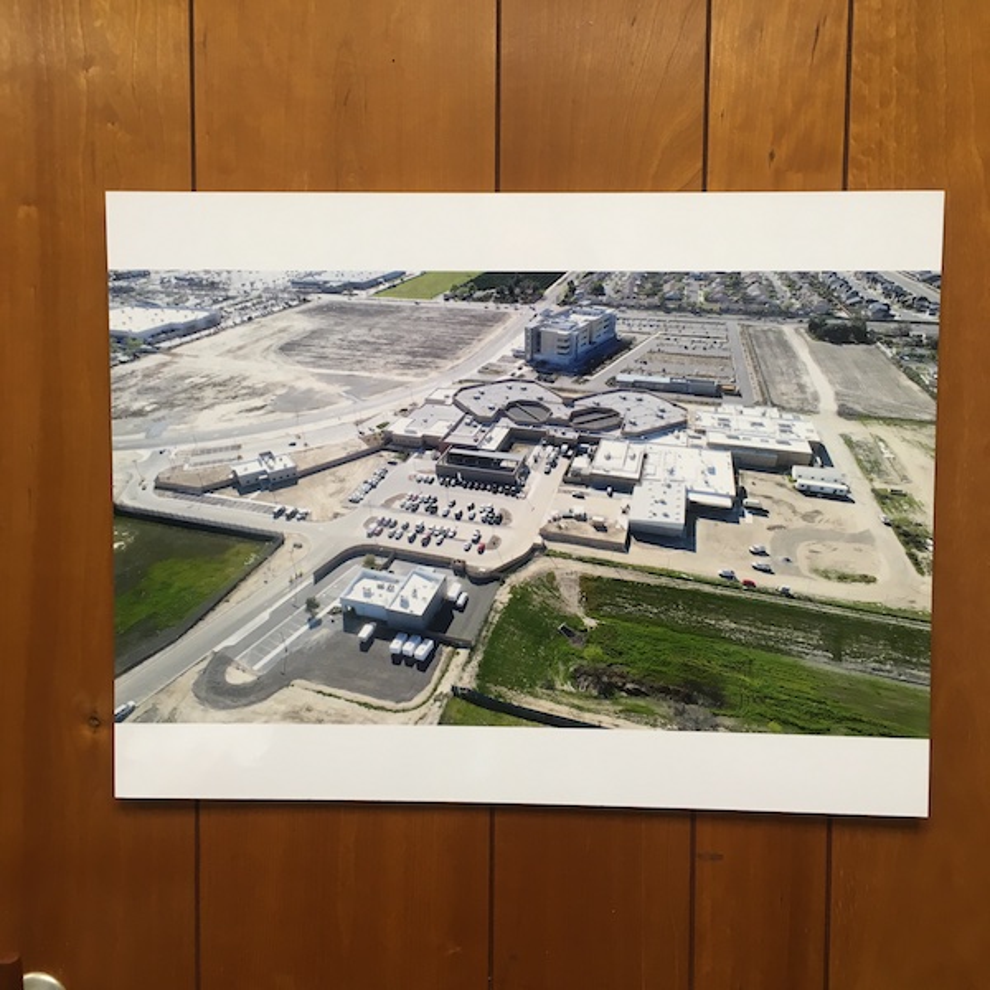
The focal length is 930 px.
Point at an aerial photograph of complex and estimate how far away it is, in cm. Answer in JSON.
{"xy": [525, 500], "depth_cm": 56.4}
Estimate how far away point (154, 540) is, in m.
0.571
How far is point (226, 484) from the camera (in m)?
0.569
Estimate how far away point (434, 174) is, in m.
0.563
